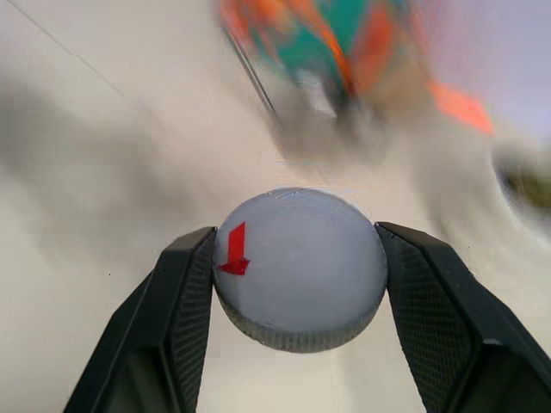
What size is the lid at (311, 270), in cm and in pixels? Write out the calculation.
Actual span ≈ 4.7 cm
Edges: (213, 263), (387, 277)
Apparent span = √((387 − 213)² + (277 − 263)²) = 175 px
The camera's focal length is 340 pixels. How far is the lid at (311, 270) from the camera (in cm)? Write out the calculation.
Depth = focal length × actual span / apparent span = 340 × 4.7 / 175 = 9.1 cm
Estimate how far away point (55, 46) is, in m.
0.38
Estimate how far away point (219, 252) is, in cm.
9.3
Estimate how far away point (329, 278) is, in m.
0.08
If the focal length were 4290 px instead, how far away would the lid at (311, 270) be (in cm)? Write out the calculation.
Depth = focal length × actual span / apparent span = 4290 × 4.7 / 175 = 115.2 cm
